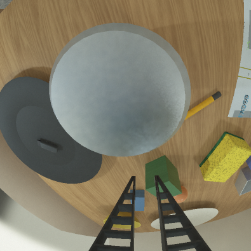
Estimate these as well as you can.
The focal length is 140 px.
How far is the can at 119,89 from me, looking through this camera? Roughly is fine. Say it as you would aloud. fifty-eight millimetres
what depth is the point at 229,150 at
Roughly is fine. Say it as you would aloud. one hundred sixty-three millimetres
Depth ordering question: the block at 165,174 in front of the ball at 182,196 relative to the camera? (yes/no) yes
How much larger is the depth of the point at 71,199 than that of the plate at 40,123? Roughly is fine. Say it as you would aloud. one hundred sixty-five millimetres
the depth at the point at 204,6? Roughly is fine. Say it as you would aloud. ninety-seven millimetres
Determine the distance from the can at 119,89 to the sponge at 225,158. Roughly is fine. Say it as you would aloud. two hundred three millimetres
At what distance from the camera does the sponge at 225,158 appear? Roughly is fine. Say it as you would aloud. one hundred seventy millimetres
